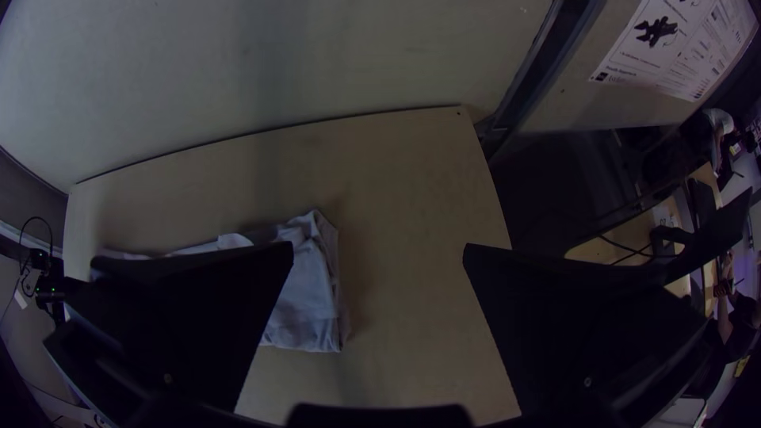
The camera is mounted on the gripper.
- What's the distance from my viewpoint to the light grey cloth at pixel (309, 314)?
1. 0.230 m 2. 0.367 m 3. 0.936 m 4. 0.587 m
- 2
